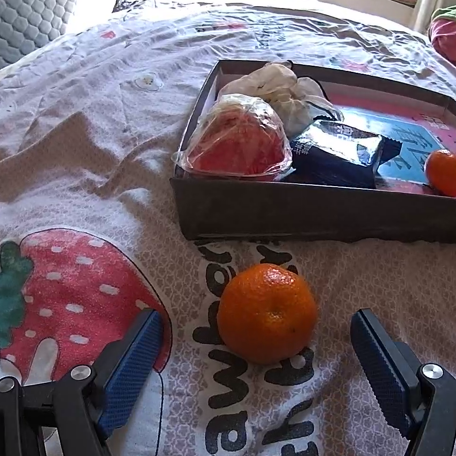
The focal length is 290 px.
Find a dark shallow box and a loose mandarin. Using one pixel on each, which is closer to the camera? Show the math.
Dark shallow box: pixel (350, 218), depth ≈ 14.3 cm
Loose mandarin: pixel (267, 312), depth ≈ 10.1 cm
Compare the depths: 10.1 < 14.3
Closer: loose mandarin
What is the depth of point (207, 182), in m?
0.13
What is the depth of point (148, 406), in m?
0.09
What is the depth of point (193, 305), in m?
0.12
